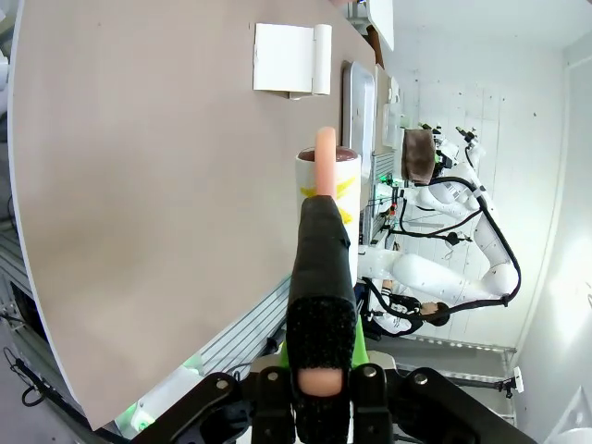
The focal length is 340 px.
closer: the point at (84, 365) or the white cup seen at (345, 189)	the white cup seen at (345, 189)
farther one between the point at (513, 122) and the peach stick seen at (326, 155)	the point at (513, 122)
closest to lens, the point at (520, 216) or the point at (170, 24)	the point at (170, 24)
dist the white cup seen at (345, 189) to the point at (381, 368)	12.5 centimeters
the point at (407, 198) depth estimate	224.0 centimeters
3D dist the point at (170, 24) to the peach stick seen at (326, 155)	24.6 centimeters
